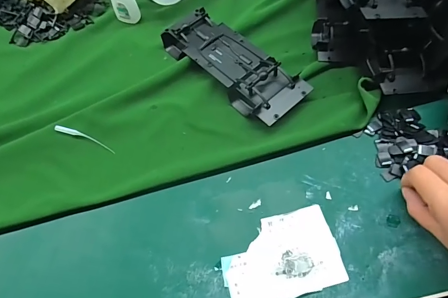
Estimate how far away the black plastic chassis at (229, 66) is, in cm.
37.9
